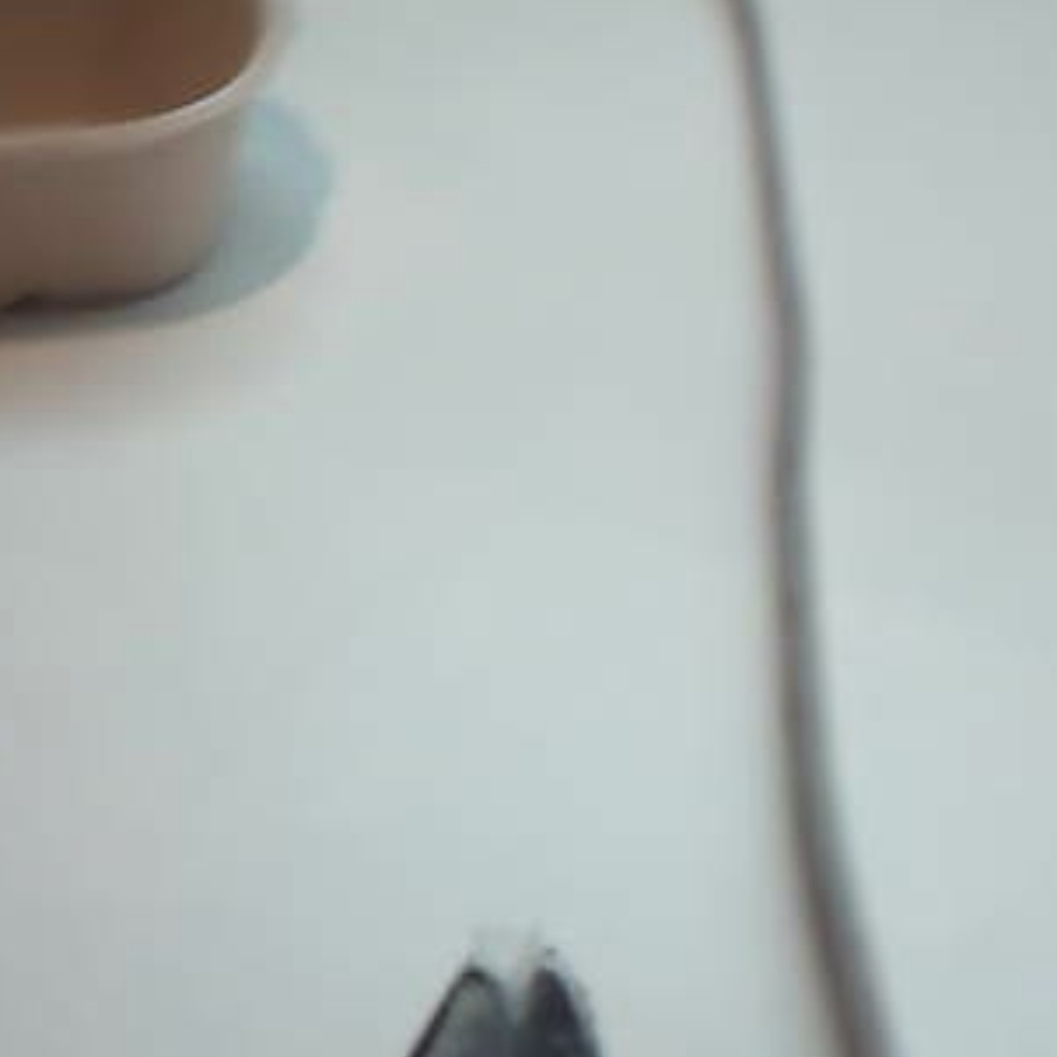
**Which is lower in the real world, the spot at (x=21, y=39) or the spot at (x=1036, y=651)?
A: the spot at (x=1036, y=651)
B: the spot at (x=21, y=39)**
A

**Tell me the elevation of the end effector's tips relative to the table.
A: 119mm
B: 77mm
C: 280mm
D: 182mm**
A

